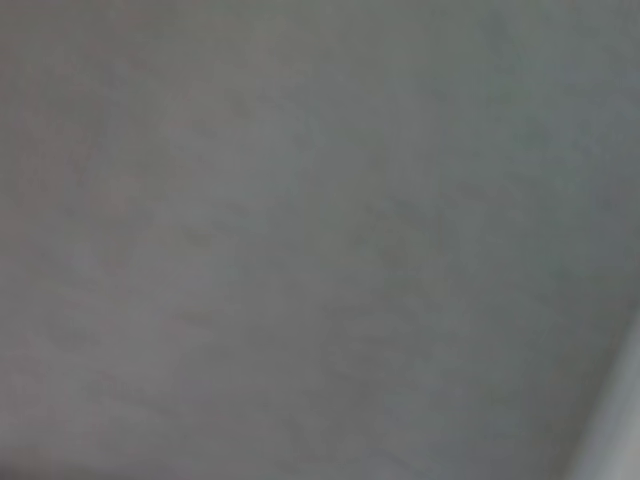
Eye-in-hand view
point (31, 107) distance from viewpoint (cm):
43.1
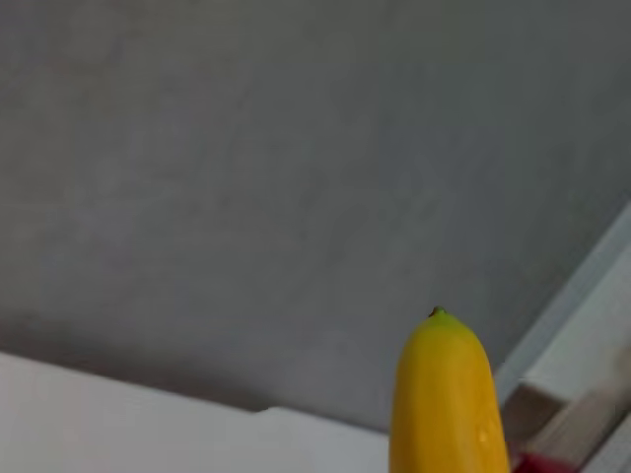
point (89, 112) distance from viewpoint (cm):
44.4
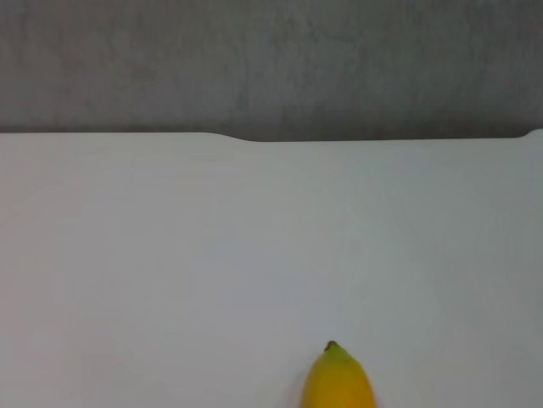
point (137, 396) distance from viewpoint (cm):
28.5
